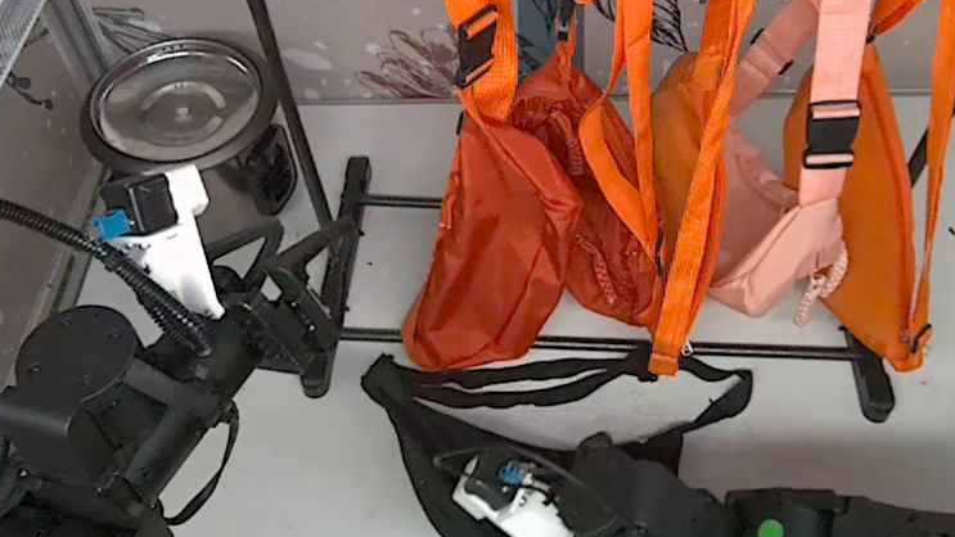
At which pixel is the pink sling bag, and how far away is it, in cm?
(784, 253), 85.7 cm
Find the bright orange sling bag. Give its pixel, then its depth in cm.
(890, 207), 89.5 cm
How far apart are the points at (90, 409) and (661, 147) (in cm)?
61.3
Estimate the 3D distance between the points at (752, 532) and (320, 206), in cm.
56.9
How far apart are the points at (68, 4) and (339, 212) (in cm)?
41.3
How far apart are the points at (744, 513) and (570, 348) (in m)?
0.406
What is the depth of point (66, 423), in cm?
43.2
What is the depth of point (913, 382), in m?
0.970
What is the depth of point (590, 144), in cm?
81.2
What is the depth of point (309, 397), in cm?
96.8
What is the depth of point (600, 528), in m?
0.551
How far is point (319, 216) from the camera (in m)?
0.989
